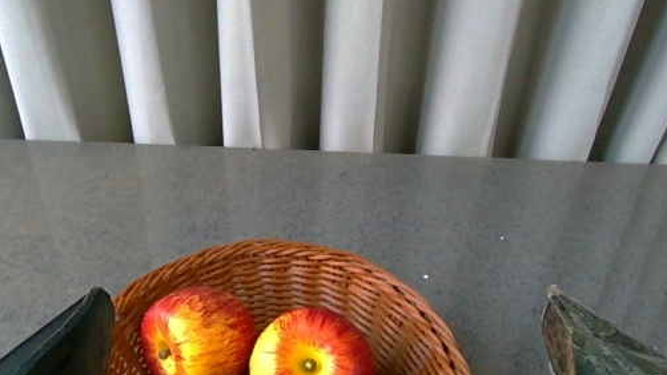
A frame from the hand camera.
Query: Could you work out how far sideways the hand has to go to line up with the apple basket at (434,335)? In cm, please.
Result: 8.8 centimeters to the right, roughly.
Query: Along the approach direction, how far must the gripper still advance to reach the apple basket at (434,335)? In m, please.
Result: Looks like 0.156 meters.
